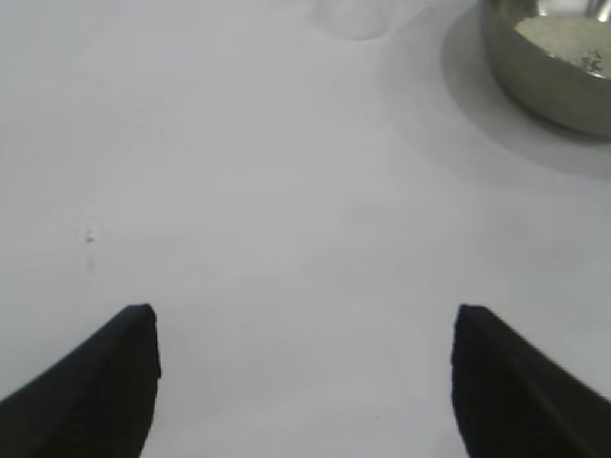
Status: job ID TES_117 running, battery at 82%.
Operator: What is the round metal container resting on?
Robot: A pale, flat surface
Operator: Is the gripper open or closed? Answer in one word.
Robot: Open
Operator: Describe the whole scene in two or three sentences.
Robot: A mostly bare, pale white or grey surface fills the view, with a few small marks on it. A round metal container holding something pale and grainy is partly in view at the top right, and part of a clear object shows at the top edge. Two dark gripper fingers reach in from the bottom corners.
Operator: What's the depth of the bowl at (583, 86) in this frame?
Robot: ~0.382 m
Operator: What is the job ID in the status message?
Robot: TES_117
